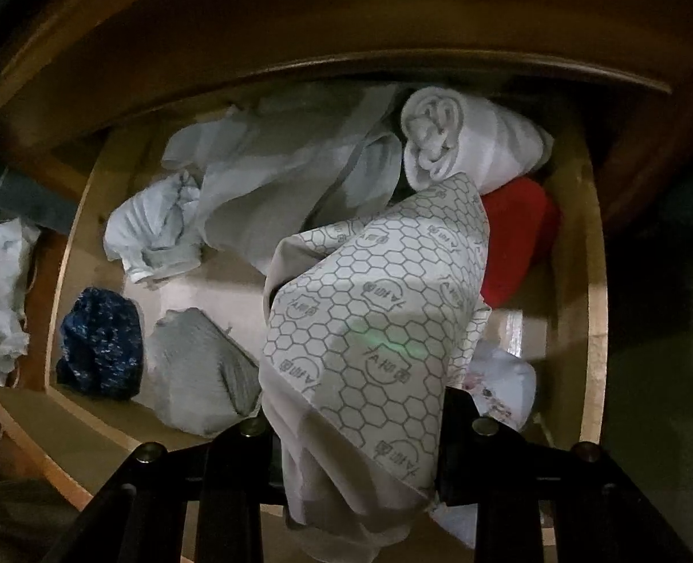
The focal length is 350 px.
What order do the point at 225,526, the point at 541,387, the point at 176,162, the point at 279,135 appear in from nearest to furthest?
the point at 225,526
the point at 541,387
the point at 279,135
the point at 176,162

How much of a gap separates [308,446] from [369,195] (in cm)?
13.2

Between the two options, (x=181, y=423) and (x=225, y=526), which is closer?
(x=225, y=526)

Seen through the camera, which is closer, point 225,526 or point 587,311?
point 225,526

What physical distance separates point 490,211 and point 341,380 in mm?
129

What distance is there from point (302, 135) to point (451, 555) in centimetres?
24.4

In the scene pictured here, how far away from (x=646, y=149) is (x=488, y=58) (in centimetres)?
8.4

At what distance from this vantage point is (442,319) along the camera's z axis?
9.2cm

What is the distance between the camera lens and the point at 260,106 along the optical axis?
0.837ft

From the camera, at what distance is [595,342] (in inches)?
4.71

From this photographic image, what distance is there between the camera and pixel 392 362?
82 millimetres

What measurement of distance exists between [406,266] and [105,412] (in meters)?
0.23

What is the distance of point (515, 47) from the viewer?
8.0 centimetres

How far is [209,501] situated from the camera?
5.5 cm

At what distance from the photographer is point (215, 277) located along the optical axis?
0.26 meters

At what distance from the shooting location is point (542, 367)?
7.21 inches

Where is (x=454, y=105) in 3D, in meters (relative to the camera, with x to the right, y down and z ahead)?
(0.050, -0.082, 0.145)

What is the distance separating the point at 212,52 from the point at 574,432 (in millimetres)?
204

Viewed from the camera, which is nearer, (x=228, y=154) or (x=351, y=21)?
(x=351, y=21)

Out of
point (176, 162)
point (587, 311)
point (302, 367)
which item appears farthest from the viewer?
point (176, 162)

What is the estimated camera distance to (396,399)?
79 millimetres

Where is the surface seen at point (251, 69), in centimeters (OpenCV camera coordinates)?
(-3.5, -7.5, 10.7)

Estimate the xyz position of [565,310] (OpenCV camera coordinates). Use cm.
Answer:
(11.2, 1.6, 15.7)
